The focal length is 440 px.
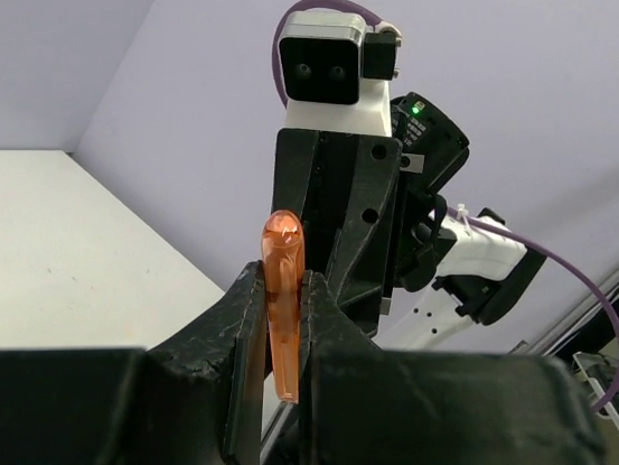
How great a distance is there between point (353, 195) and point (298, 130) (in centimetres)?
4.5

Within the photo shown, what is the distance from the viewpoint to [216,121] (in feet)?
2.899

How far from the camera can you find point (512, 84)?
0.732m

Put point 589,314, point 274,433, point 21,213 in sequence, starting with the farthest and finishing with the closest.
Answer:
point 589,314, point 21,213, point 274,433

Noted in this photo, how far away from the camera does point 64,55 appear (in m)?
0.788

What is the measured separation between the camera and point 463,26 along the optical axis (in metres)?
0.734

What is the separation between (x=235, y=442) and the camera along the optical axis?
0.079m

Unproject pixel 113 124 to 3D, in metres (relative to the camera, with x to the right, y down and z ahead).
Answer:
(-0.427, -0.234, 0.946)

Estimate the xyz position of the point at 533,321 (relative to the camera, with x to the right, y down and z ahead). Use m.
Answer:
(0.405, 0.160, 0.797)

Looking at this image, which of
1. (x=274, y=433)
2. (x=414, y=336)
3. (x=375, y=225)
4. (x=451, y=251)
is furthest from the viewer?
(x=274, y=433)

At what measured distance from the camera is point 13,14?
2.159ft

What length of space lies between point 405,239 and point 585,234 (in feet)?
1.887

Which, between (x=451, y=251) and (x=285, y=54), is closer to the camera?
(x=285, y=54)

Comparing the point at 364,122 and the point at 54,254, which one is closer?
the point at 364,122

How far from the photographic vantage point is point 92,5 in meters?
0.759

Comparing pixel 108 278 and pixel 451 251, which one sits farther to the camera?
pixel 108 278

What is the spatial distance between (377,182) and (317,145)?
0.036 m

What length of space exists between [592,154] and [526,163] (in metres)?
0.100

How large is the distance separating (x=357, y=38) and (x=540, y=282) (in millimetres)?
715

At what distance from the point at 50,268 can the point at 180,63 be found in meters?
0.476

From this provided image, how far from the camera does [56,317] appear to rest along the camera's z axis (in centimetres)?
58.4

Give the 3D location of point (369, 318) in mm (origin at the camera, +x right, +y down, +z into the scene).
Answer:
(30, 42, 218)

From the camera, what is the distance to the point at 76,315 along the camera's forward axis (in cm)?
61.0
